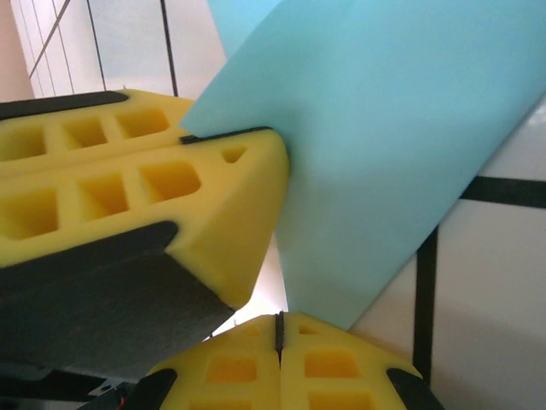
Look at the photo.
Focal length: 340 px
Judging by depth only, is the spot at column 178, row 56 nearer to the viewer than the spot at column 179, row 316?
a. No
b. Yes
a
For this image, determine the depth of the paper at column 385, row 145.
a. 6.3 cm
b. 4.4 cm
a
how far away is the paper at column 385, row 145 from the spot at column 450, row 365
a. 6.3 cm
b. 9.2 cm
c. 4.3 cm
c
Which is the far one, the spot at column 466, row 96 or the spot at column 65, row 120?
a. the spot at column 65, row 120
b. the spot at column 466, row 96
a
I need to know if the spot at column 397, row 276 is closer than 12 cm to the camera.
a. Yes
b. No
a
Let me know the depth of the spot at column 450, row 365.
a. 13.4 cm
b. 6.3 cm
b
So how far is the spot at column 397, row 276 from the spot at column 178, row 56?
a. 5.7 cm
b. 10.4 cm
b
